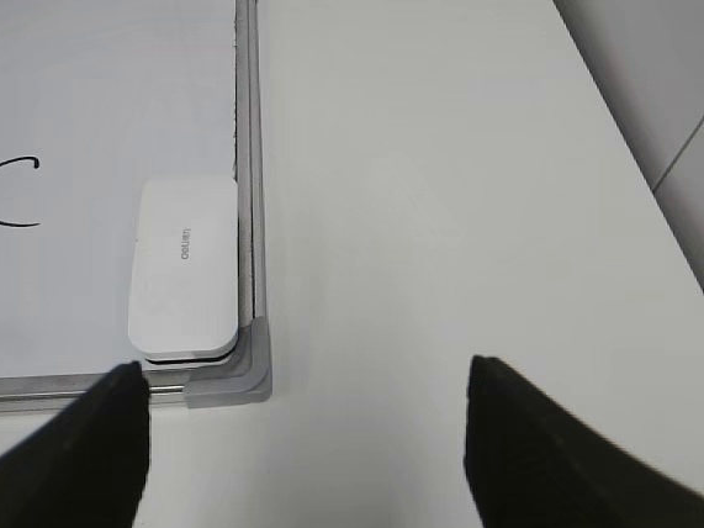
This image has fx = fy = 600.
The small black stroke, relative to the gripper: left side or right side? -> left
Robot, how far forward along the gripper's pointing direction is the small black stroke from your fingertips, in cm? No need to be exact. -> 34
